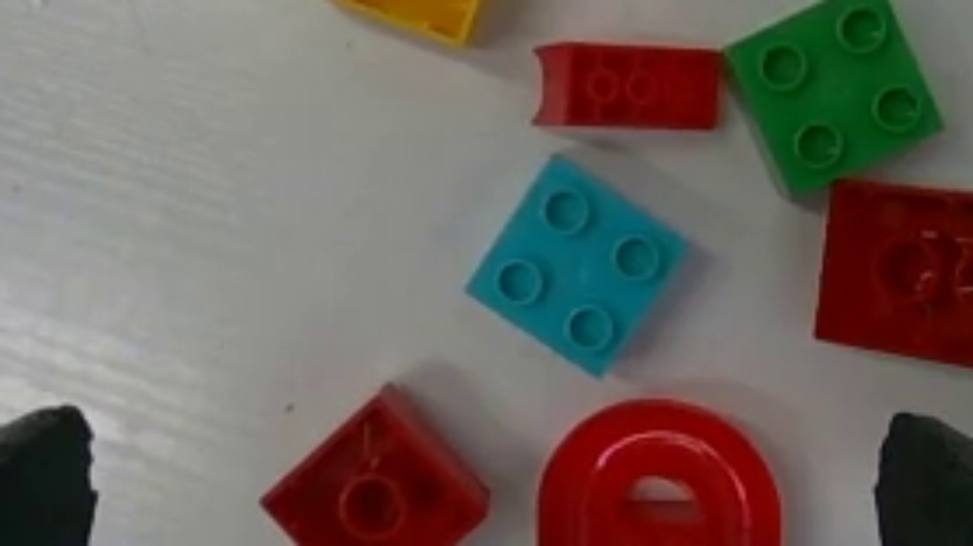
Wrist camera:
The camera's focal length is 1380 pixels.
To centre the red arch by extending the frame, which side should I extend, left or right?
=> Right
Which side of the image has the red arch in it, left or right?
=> Right
